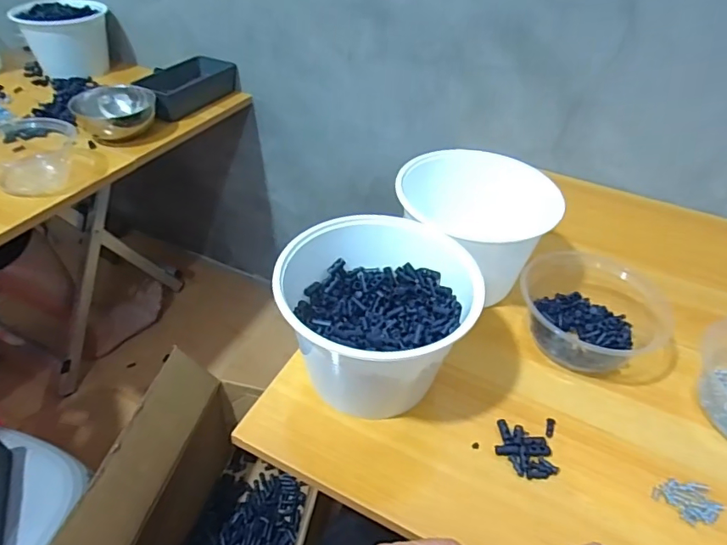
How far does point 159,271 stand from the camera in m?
1.162

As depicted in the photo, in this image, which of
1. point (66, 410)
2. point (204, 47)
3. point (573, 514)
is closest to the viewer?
point (573, 514)

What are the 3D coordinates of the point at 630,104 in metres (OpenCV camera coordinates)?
(0.368, -0.231, 0.688)

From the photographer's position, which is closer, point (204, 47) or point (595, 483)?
point (595, 483)

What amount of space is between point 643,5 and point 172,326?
107.0 centimetres

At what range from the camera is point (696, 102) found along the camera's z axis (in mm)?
647

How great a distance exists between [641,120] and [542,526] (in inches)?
22.39

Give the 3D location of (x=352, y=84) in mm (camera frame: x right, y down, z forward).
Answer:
(-19, -320, 843)

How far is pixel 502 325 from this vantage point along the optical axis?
52.7 centimetres

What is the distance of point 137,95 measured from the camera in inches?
31.61

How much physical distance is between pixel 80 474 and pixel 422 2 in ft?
2.569

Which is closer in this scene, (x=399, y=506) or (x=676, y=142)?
(x=399, y=506)

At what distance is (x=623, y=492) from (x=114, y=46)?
1.142 metres

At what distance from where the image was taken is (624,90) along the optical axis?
679 mm

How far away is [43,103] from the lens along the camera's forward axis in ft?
2.880

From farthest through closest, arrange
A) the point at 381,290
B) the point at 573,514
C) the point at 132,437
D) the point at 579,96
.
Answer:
the point at 579,96 → the point at 132,437 → the point at 381,290 → the point at 573,514

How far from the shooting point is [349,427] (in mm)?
428

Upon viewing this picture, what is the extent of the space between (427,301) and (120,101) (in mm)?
652

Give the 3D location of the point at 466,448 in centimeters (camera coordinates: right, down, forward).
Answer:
(8.6, 14.8, 42.4)

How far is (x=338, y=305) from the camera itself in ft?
1.556

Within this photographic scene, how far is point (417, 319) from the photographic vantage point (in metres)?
0.444

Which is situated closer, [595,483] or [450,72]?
[595,483]

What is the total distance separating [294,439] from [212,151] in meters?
0.831
